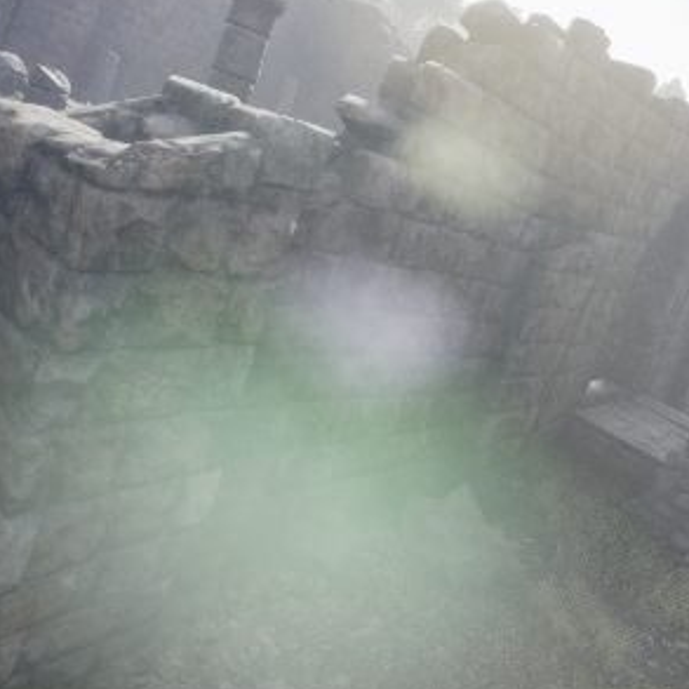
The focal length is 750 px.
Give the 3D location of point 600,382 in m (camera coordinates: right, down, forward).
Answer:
(4.51, 0.61, 12.96)

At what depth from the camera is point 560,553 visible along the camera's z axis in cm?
800

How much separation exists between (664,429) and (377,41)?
20.2m

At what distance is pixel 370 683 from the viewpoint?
566cm

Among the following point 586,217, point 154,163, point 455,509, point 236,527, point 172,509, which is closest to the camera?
point 154,163

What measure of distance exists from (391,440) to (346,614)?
1695 mm

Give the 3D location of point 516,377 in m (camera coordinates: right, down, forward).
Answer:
(1.99, 0.34, 8.57)

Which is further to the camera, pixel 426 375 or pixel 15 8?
pixel 15 8

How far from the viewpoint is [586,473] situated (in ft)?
35.6

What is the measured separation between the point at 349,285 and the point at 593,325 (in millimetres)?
5967

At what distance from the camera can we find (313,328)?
588cm

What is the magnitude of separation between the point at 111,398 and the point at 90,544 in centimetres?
92

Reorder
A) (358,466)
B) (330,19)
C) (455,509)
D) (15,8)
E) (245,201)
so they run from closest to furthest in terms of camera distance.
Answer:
(245,201)
(358,466)
(455,509)
(15,8)
(330,19)

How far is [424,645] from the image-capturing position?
6.27 metres

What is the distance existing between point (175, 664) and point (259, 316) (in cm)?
240

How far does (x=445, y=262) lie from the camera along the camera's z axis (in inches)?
270

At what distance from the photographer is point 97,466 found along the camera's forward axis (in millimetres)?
4470

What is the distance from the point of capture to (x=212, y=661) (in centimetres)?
558

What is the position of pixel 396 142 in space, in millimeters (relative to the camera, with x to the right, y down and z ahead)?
(417, -1606, 5746)

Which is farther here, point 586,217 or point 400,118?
point 586,217

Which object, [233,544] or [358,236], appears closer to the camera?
[358,236]

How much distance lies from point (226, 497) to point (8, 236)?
8.69ft

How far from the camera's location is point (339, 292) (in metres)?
5.92
